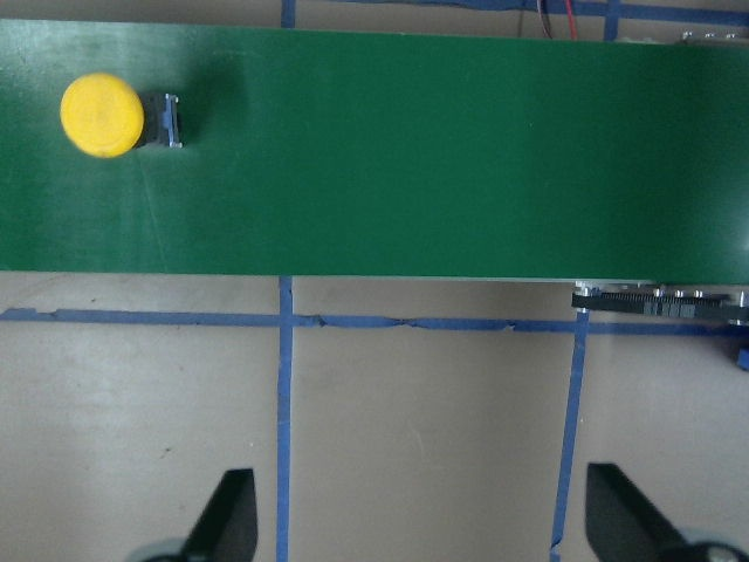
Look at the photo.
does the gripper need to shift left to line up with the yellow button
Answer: Yes
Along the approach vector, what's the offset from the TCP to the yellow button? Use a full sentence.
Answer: For the fingertips to be even with the yellow button, the arm must advance 15.0 centimetres.
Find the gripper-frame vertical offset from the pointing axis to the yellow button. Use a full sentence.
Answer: The tool-frame vertical offset from the gripper line to the yellow button comes out to 13.1 centimetres up.
